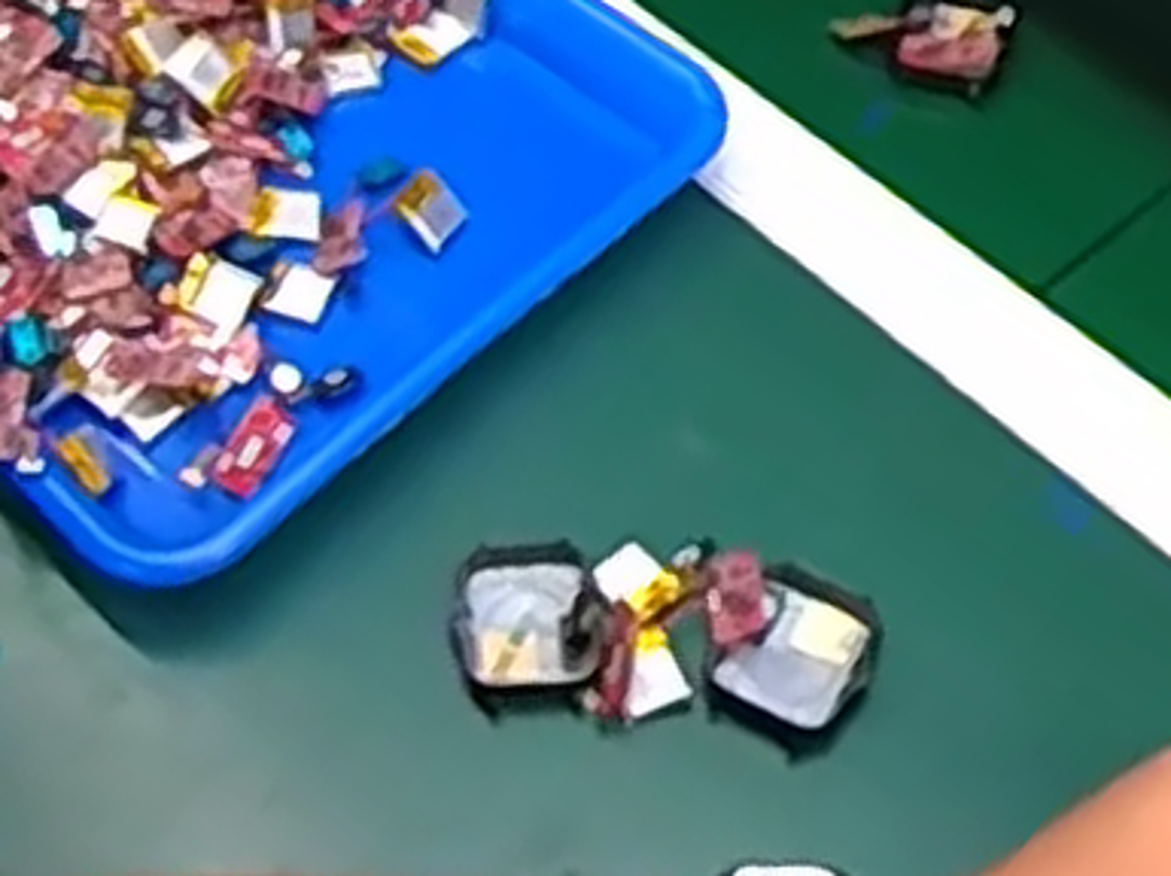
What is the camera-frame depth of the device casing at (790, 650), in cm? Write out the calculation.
Edges: (838, 585), (756, 730)
Actual size parallel to the image plane ≈ 4.4 cm
Size in pixels = √((838 − 756)² + (730 − 585)²) = 167 px
Focal length ≈ 1980 px
Depth = focal length × actual size / size in pixels = 1980 × 4.4 / 167 = 52.2 cm
